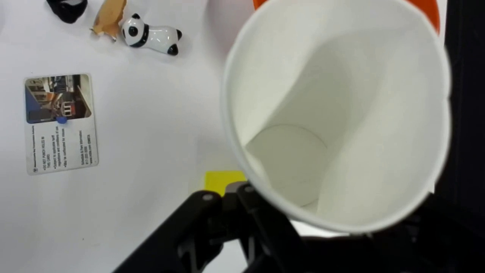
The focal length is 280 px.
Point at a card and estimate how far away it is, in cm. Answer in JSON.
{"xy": [61, 145], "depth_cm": 23.0}
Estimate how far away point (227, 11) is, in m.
0.279
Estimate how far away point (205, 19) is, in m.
0.273
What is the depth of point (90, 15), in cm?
25.3
